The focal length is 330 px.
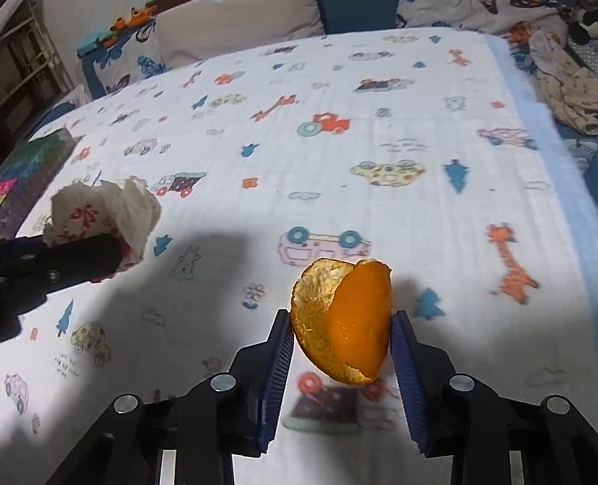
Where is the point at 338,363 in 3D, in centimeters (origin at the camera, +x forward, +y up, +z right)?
(10.8, -4.2, 1.3)

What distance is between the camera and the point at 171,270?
8.24 inches

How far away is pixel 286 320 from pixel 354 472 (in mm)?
74

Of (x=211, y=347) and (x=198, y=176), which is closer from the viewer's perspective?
(x=211, y=347)

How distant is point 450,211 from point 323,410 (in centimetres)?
13.3

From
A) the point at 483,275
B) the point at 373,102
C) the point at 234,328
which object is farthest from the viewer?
the point at 373,102

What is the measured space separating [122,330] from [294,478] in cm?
14.1

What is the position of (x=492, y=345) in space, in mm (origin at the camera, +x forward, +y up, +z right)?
(129, -49, 88)

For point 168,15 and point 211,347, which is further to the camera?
point 168,15

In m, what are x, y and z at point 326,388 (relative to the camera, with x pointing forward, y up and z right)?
(0.141, -0.067, 0.011)

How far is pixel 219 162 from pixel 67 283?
0.588 feet

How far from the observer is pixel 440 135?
0.23 meters

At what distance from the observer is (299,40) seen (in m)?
0.44

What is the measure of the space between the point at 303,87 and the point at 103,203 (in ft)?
0.85

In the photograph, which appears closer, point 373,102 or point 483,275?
point 483,275

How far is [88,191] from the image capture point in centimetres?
13.2

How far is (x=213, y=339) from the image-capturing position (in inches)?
6.74

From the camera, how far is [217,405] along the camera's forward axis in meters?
0.07

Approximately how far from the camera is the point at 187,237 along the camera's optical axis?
8.83 inches

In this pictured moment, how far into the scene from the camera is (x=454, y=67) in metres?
0.29

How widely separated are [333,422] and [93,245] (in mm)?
132

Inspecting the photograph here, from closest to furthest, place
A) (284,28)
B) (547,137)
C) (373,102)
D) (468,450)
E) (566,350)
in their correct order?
1. (468,450)
2. (566,350)
3. (547,137)
4. (373,102)
5. (284,28)

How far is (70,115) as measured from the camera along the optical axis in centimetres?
58.6
